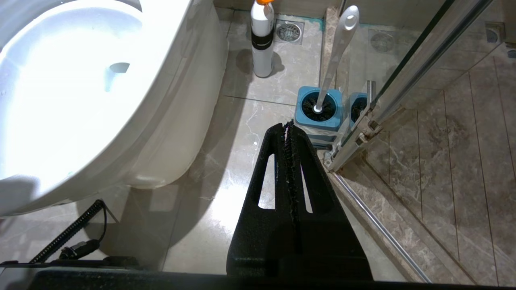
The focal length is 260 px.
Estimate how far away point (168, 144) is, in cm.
57.0
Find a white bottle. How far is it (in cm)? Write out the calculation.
Position in the image: (262, 45)
Opposite edges: (251, 38), (273, 38)
Apparent size = 273 - 251 = 22 px
True size ~ 5.6 cm
Depth = focal length * true size / apparent size = 260 * 5.6 / 22 = 66.2 cm
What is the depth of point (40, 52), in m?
0.496
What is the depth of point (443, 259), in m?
0.578
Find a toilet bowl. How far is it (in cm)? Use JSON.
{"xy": [113, 63], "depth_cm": 57.8}
